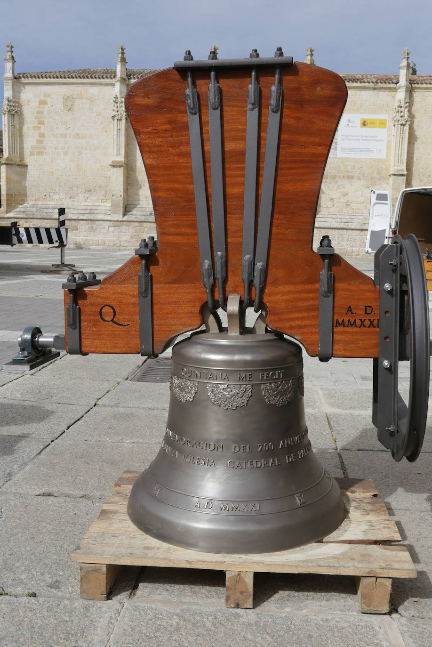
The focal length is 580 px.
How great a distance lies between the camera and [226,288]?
2.32m

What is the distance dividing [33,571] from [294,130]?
6.57 feet

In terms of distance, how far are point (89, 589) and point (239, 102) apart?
1888 millimetres

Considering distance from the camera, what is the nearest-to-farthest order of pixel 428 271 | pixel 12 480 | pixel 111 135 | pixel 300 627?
pixel 300 627 < pixel 12 480 < pixel 428 271 < pixel 111 135

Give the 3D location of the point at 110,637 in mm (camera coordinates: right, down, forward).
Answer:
(-356, 1061, 1974)

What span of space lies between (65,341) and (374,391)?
1.31 metres

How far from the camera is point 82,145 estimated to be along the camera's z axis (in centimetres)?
3638

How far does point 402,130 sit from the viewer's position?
33812 millimetres

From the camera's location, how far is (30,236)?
15.5 meters

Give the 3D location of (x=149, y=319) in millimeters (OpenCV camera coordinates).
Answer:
(-272, -16, 2383)

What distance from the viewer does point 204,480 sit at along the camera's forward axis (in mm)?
2375

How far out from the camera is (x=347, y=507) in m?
2.63

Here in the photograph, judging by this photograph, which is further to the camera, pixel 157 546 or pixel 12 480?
pixel 12 480

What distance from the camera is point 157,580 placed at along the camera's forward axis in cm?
233

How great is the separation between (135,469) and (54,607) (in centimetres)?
127

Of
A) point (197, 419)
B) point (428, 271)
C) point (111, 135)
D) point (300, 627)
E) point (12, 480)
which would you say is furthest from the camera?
point (111, 135)

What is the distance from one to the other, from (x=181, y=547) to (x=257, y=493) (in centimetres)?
36

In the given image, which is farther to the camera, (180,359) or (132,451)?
(132,451)

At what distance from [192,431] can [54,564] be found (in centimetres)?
79

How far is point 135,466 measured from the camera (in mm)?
3445

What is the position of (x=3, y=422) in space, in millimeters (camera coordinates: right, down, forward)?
(-1512, 705, 4152)

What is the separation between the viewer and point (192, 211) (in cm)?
227
